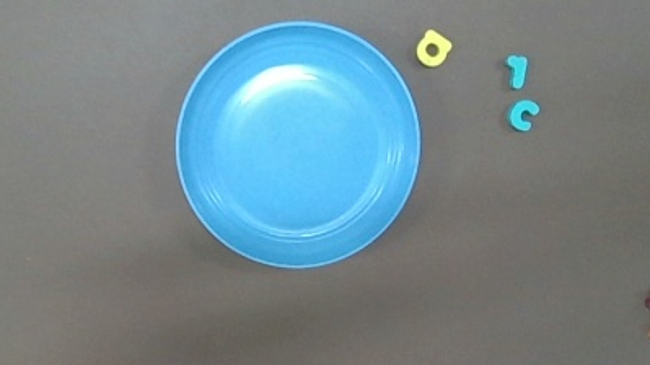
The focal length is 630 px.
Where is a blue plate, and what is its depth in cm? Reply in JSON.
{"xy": [298, 144], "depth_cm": 52.8}
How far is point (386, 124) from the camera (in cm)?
52.0
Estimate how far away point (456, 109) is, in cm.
52.9
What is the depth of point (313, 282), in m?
0.566
